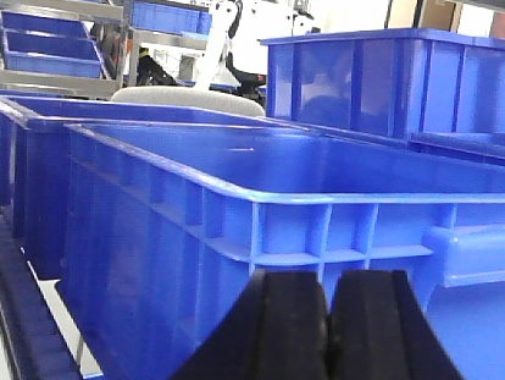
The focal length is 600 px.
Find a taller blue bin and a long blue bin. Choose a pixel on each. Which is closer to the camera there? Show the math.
Taller blue bin: pixel (411, 83), depth: about 83.7 cm
Long blue bin: pixel (343, 226), depth: about 29.4 cm
Comparison: 29.4 < 83.7
Closer: long blue bin
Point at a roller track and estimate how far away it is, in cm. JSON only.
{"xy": [28, 336], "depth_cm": 51.6}
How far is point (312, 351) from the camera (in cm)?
8.9
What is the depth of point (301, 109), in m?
1.085
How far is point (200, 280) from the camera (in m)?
0.308
